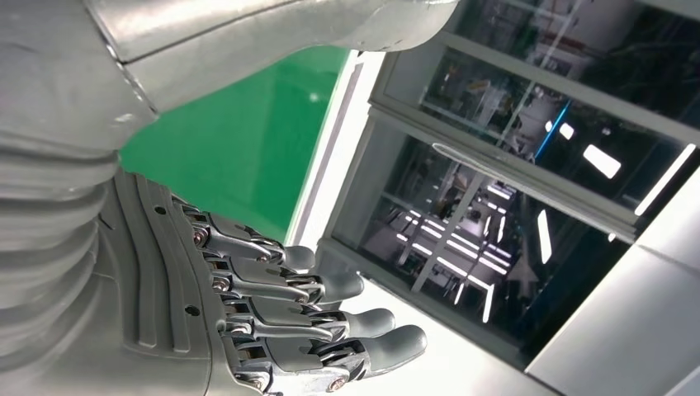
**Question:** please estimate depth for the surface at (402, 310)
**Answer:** It's about 280 cm away.

